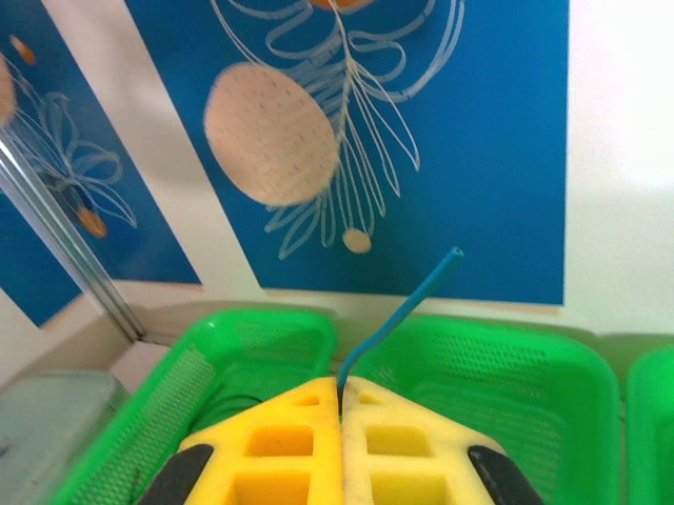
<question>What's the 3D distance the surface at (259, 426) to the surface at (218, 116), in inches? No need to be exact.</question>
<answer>Around 18 inches, point to point.</answer>
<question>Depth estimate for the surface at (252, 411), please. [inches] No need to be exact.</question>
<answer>About 3 inches.</answer>
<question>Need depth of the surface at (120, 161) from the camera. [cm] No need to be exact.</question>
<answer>60 centimetres, roughly.</answer>
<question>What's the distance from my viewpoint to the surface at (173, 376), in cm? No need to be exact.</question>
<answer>It's about 62 centimetres away.</answer>
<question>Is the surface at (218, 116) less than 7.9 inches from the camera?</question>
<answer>no</answer>
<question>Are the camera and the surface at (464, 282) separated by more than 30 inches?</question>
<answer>no</answer>
